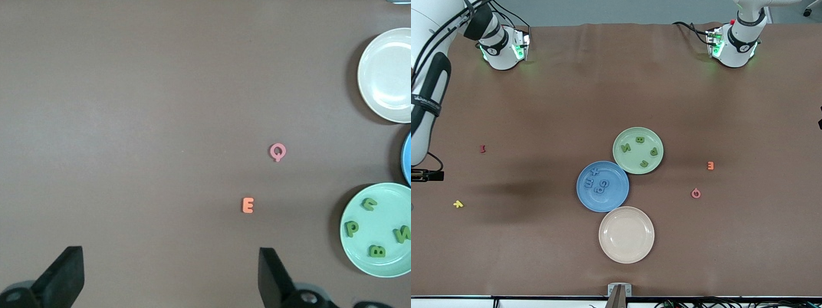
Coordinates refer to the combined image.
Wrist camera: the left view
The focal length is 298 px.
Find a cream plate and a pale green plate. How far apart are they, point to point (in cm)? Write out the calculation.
Cream plate: at (398, 74), depth ≈ 63.6 cm
Pale green plate: at (386, 226), depth ≈ 63.6 cm
Difference across the image ≈ 32.9 cm
Depth difference = 63.6 − 63.6 = 0.0 cm
Straight-line distance = √(difference across the image² + depth difference²) = √(32.9² + 0.0²) = 32.9 cm
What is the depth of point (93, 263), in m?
0.631
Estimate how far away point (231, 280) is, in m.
0.636
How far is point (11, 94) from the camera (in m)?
0.626
